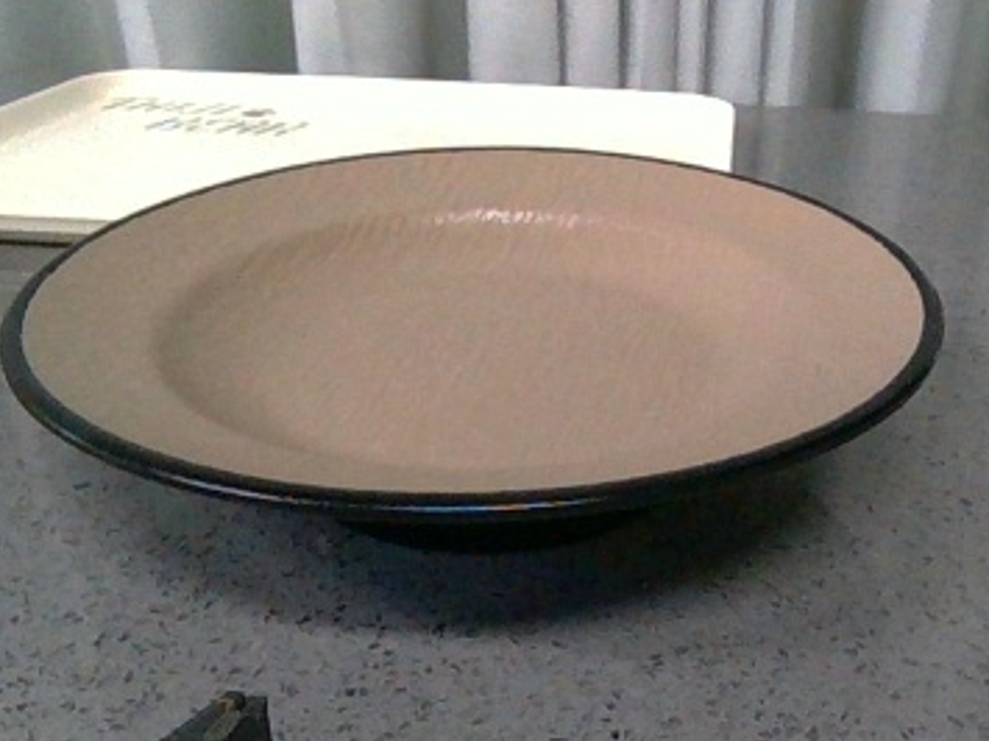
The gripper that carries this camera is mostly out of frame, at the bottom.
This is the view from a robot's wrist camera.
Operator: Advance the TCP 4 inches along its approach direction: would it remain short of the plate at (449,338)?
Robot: yes
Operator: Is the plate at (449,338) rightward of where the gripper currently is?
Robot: no
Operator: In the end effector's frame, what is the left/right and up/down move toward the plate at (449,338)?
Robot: left 2.1 inches; down 2.1 inches
